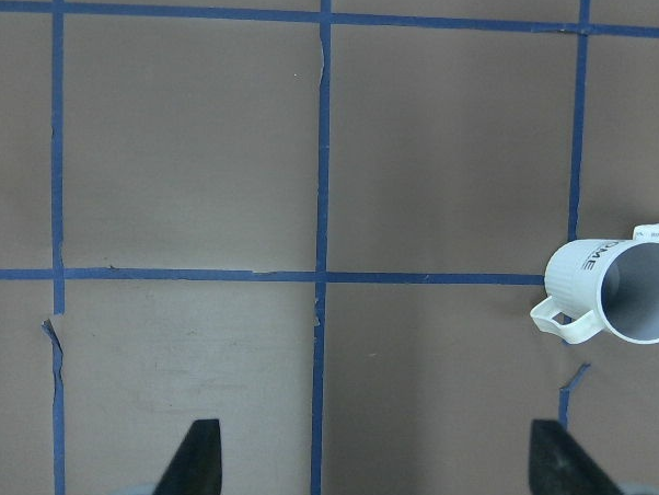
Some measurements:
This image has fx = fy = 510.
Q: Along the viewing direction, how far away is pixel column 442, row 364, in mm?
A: 487mm.
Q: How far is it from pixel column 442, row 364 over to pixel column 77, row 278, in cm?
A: 35.1cm.
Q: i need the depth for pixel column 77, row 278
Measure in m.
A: 0.467m.
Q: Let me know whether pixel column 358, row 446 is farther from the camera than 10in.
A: Yes.
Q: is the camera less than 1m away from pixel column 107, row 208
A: Yes.
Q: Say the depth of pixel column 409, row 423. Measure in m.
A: 0.488m.
